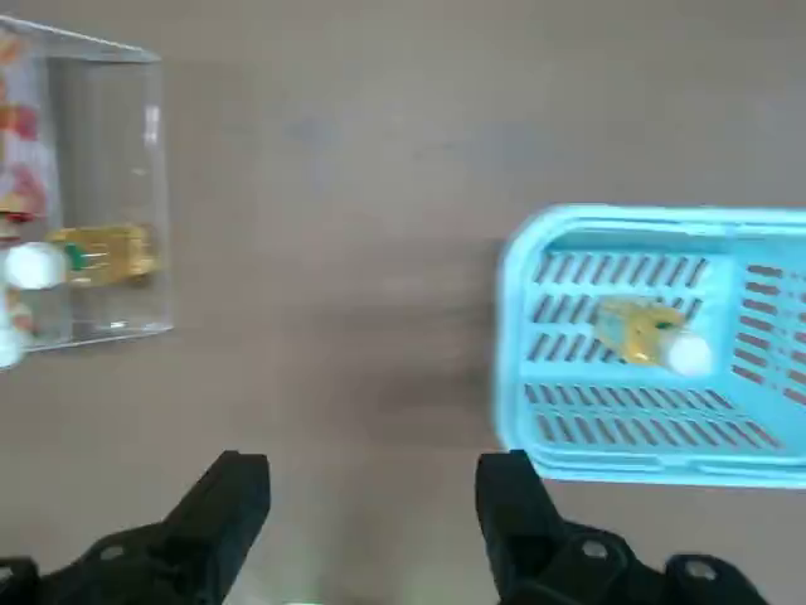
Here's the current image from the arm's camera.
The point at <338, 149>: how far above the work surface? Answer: Relative to the work surface, the height of the point at <338, 149> is 0.0 centimetres.
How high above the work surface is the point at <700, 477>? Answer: Relative to the work surface, the height of the point at <700, 477> is 18.0 centimetres.
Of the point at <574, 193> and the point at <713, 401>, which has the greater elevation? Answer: Of the point at <574, 193> and the point at <713, 401>, the point at <713, 401> is higher.
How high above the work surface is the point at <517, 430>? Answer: The point at <517, 430> is 17.4 centimetres above the work surface.
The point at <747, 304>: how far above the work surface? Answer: The point at <747, 304> is 3.3 centimetres above the work surface.
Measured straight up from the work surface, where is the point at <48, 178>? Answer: The point at <48, 178> is 7.3 centimetres above the work surface.
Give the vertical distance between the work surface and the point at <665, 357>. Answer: Measured up from the work surface, the point at <665, 357> is at 15.5 centimetres.
